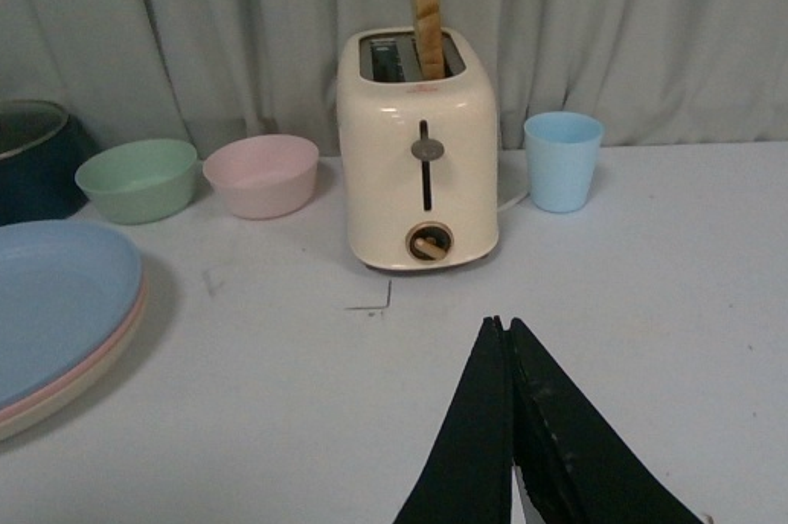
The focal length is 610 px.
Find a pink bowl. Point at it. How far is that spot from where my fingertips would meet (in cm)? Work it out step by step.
Where the fingertips would meet: at (476, 329), depth: about 10.0 cm
Pink bowl: at (247, 171), depth: about 67.3 cm
Forward = object depth - fingertip depth = 67.3 - 10.0 = 57.3 cm
Right of the fingertips: about -20.9 cm
Down from the fingertips: about -4.7 cm
Straight-line distance = sqrt(forward^2 + right^2 + down^2) = sqrt(57.3^2 + (-20.9)^2 + (-4.7)^2) = 61.2 cm
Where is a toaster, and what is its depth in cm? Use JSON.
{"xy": [419, 139], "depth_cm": 45.7}
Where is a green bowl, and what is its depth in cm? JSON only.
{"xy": [121, 177], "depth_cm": 66.0}
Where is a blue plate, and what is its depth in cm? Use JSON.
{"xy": [37, 293], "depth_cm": 50.9}
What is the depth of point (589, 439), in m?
0.071
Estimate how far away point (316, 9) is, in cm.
60.7
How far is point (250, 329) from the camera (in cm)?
48.0
